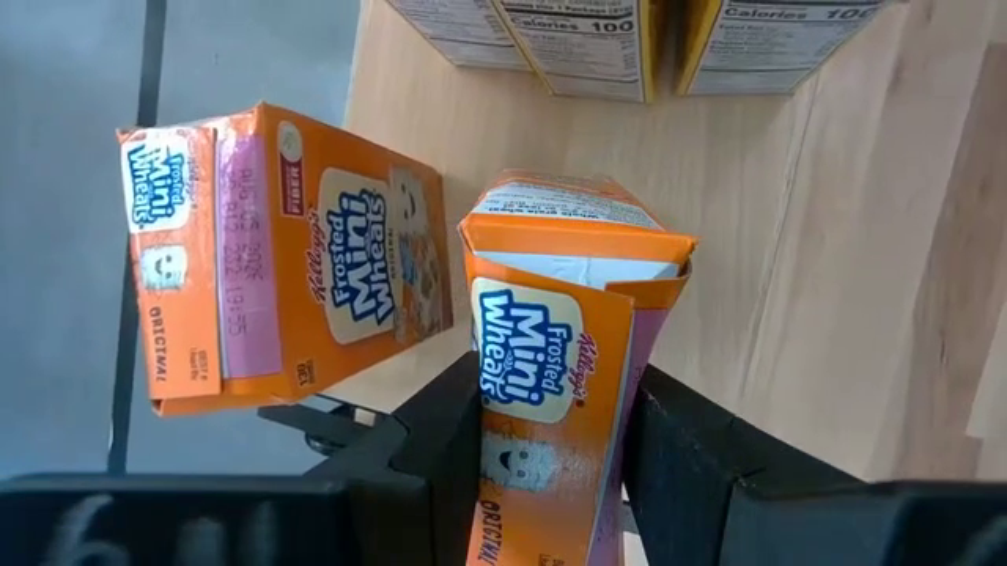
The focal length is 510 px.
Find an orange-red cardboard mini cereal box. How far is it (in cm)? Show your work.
Location: (288, 244)
Endpoints: (273, 107), (306, 393)
Apparent size = √((306 - 273)² + (393 - 107)²) = 288 px
Physical size ≈ 6.9 cm
Depth = focal length · physical size / apparent size = 510 · 6.9 / 288 = 12.2 cm
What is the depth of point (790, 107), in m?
0.193
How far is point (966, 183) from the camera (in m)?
0.302
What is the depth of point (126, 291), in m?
1.617
